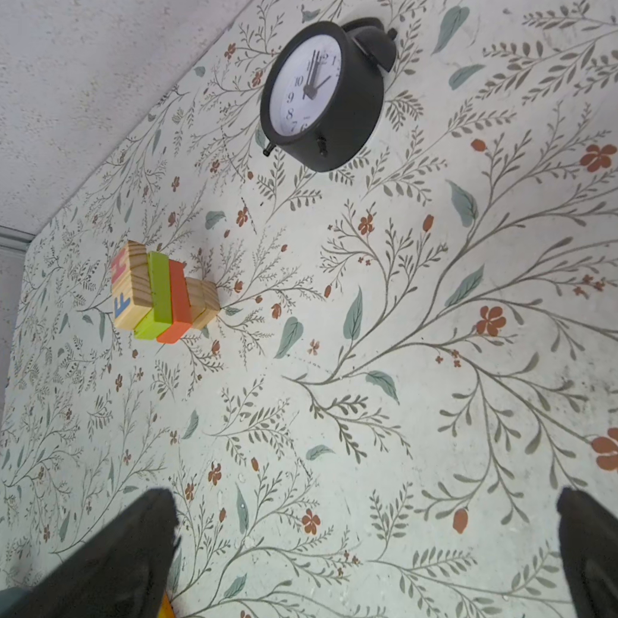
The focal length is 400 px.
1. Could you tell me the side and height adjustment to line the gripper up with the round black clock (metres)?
Left by 0.029 metres, then up by 0.072 metres
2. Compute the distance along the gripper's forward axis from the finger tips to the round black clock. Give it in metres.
0.245 metres
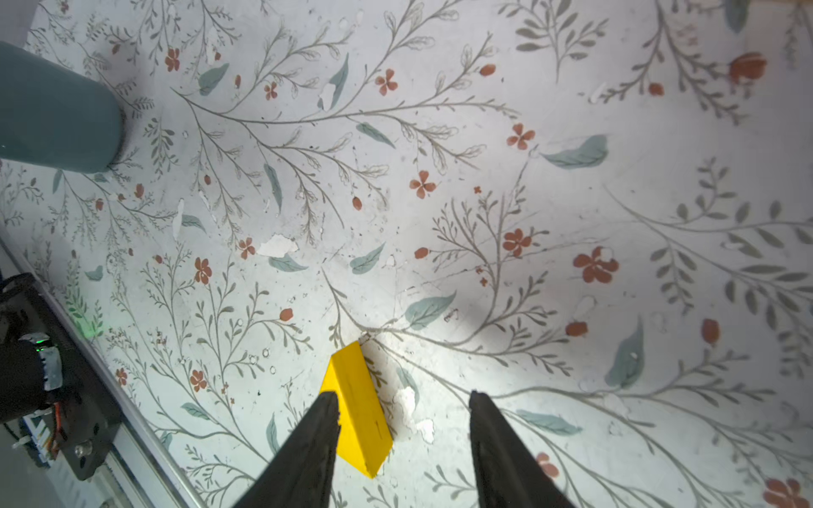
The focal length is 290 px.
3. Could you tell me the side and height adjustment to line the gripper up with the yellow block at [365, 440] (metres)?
Left by 0.018 metres, then down by 0.058 metres
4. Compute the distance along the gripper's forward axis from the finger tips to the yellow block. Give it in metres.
0.026 metres
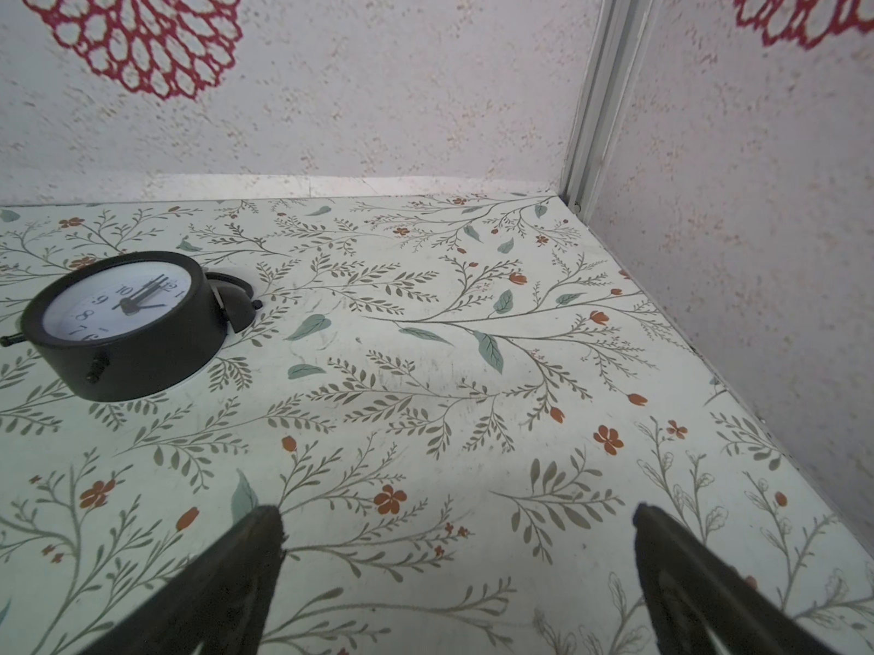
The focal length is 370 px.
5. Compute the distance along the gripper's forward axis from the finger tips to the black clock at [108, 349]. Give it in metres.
0.103 metres
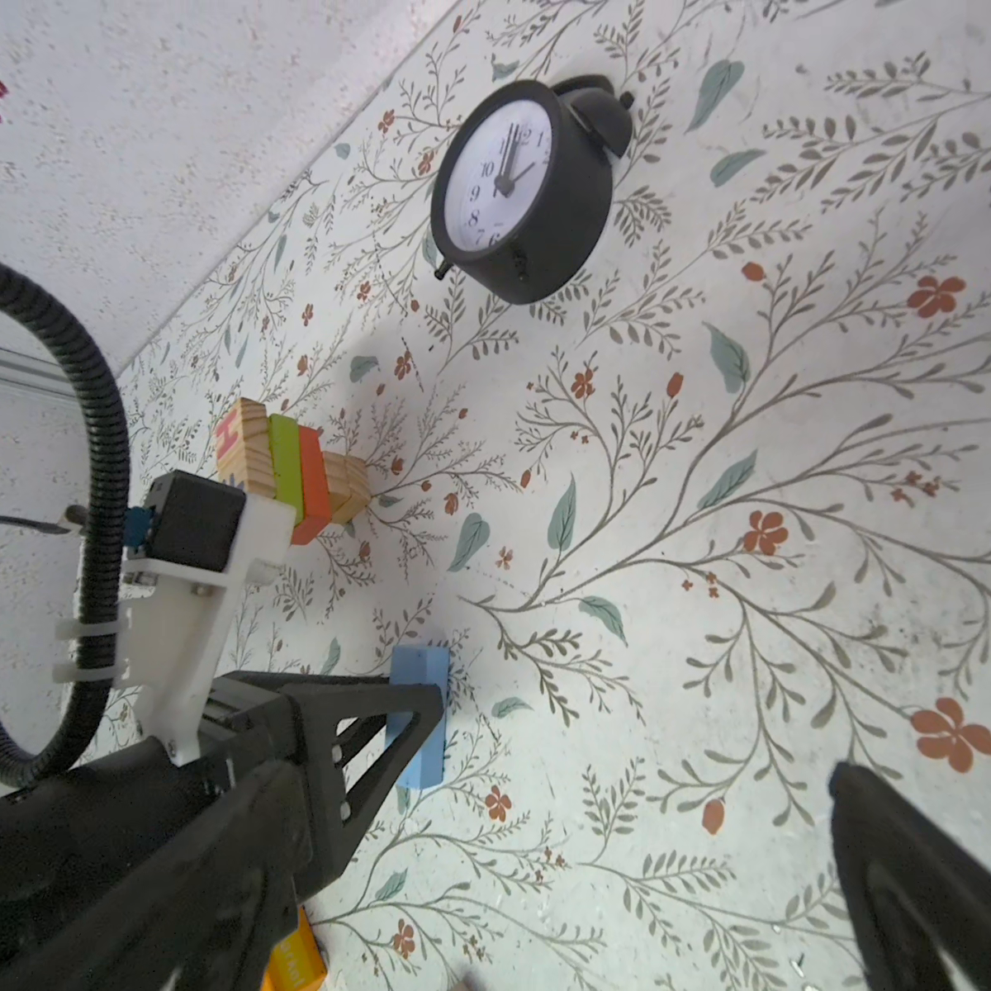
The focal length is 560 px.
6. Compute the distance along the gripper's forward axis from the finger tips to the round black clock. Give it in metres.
0.235 metres
